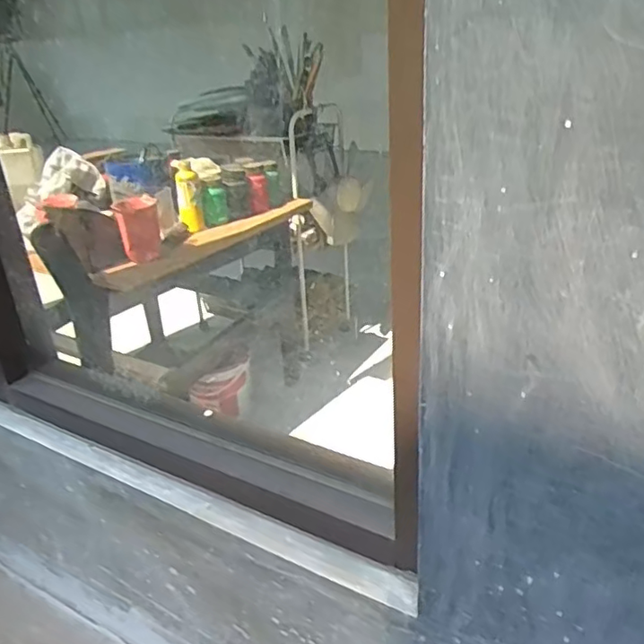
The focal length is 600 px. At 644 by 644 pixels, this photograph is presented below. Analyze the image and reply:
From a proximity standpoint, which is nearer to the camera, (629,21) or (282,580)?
(629,21)

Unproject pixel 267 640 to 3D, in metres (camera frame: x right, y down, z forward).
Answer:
(-0.072, 0.423, 0.793)

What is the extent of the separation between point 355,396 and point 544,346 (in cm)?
115.7

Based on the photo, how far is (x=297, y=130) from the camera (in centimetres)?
164.6

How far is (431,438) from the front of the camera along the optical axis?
0.495m

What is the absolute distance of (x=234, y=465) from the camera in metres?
0.783

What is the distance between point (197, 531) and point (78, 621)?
595mm

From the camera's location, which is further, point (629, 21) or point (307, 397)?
point (307, 397)

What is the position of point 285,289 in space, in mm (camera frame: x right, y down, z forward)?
(-112, -101, 1848)

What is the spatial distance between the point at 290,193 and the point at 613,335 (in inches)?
57.33

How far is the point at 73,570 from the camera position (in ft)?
3.454

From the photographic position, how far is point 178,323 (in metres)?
2.163

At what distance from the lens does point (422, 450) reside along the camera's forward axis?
50.1 centimetres

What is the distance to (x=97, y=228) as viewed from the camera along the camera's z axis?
110.4 centimetres

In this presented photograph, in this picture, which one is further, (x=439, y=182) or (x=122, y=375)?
(x=122, y=375)

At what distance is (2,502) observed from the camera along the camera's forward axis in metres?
1.121

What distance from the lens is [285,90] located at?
1.714 meters

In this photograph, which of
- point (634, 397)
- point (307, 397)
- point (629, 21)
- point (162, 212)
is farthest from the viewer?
point (307, 397)

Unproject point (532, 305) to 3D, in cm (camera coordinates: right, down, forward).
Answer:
(14.1, -1.1, 40.0)

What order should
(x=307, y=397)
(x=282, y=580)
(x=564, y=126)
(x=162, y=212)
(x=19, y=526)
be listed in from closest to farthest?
(x=564, y=126)
(x=282, y=580)
(x=19, y=526)
(x=162, y=212)
(x=307, y=397)

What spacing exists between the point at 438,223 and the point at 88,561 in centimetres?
89.6

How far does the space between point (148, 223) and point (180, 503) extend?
25.96 inches

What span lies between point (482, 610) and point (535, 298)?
12.33 inches
